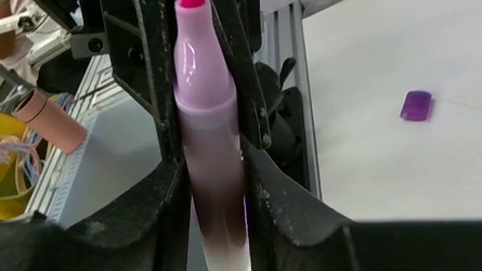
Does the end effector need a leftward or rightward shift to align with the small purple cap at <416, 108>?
right
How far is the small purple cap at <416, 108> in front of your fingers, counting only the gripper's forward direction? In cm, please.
19.0 centimetres
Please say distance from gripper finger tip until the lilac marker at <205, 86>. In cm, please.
6.2 centimetres
